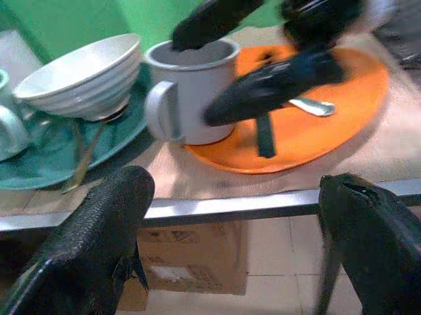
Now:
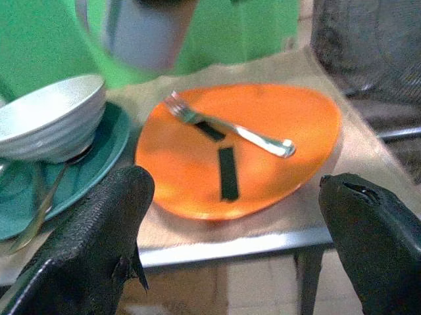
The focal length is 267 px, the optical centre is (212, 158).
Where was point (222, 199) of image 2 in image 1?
[258, 154]
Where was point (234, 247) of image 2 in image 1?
[270, 201]
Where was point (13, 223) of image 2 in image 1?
[57, 173]
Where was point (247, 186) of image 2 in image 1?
[284, 144]
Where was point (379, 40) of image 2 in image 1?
out of view
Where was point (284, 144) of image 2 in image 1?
[324, 104]
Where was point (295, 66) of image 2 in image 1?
hidden
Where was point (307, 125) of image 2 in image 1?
[348, 85]
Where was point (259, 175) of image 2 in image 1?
[296, 134]
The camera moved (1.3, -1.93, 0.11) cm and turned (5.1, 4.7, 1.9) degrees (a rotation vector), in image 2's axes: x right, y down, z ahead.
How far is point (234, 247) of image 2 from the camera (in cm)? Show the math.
Same point in image 1: (270, 201)
Lens distortion: small
Corrected for the turn = (270, 201) rotated by (-5.1, -4.7, -1.9) degrees = (250, 223)
Parallax in y = 223 - 247 = -24 px
Pixels from centre = 223 - 158 = 65 px
Depth = (focal length · move down - pixels from centre · move ahead) / parallax = (267 · (-1.93) - 65 · 0.11) / (-24) = (-515.31 - 7.15) / (-24) = -522.46 / (-24) = 21.8 cm
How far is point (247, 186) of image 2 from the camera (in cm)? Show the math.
Same point in image 1: (284, 144)
Lens distortion: small
Corrected for the turn = (284, 144) rotated by (-5.1, -4.7, -1.9) degrees = (261, 166)
Parallax in y = 166 - 186 = -20 px
Pixels from centre = 166 - 158 = 8 px
Depth = (focal length · move down - pixels from centre · move ahead) / parallax = (267 · (-1.93) - 8 · 0.11) / (-20) = (-515.31 - 0.88) / (-20) = -516.19 / (-20) = 25.8 cm
